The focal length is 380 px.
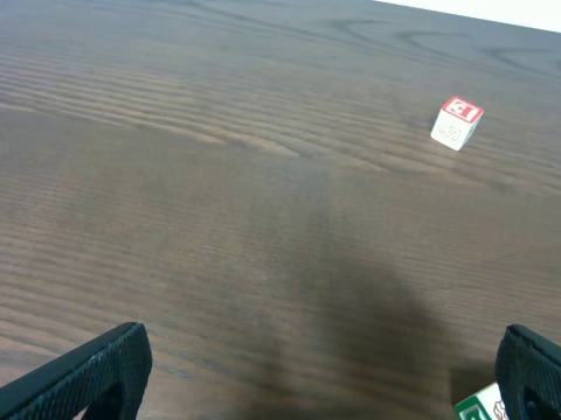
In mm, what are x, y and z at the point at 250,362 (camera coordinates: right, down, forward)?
(-16, 83, 208)

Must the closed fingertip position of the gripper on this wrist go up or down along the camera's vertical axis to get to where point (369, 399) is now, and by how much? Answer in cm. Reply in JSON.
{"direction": "down", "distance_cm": 6.6}

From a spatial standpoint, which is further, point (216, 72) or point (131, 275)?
point (216, 72)

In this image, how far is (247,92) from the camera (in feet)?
1.204

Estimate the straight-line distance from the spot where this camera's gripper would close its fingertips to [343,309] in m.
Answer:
0.138

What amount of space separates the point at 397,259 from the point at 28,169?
0.894ft

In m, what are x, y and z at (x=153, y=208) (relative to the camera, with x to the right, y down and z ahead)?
(-0.087, -0.001, 0.274)

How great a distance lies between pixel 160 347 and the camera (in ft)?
0.700

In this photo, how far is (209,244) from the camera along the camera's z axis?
0.256 metres

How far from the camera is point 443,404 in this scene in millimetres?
193

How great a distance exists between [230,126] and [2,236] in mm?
177

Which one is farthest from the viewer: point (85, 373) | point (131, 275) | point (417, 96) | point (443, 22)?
point (443, 22)

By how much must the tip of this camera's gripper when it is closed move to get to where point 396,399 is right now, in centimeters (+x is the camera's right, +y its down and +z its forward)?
(5.2, 6.7, 10.0)

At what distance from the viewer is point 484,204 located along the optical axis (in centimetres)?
28.4

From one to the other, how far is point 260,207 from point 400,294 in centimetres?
11.4

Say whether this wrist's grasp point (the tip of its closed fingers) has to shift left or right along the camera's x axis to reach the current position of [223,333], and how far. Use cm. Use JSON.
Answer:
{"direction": "left", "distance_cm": 4.1}

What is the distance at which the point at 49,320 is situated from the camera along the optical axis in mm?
223

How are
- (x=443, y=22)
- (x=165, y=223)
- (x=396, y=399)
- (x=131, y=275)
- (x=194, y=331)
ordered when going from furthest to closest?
(x=443, y=22)
(x=165, y=223)
(x=131, y=275)
(x=194, y=331)
(x=396, y=399)

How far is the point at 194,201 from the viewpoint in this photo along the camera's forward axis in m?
0.280

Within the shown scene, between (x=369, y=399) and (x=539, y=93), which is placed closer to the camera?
(x=369, y=399)

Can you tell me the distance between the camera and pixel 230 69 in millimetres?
391

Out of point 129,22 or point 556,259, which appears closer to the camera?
point 556,259

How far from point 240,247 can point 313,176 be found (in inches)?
3.37

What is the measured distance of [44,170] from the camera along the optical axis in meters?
0.294

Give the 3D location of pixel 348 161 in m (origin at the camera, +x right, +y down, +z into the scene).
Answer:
(0.057, -0.040, 0.311)

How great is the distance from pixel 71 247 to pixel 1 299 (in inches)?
1.71

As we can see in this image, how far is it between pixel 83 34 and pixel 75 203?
24.1cm
